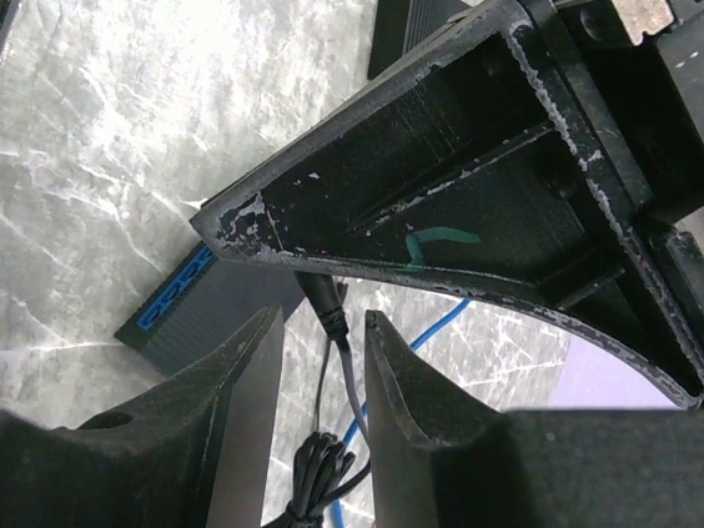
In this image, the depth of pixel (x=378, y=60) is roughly 36 cm.
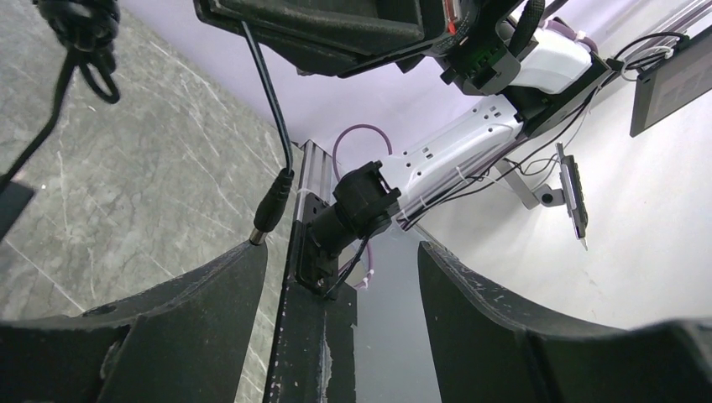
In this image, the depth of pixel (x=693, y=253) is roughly 138 cm.
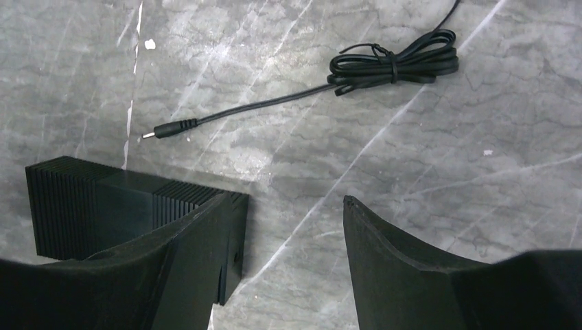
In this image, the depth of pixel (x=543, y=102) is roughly 15 cm.
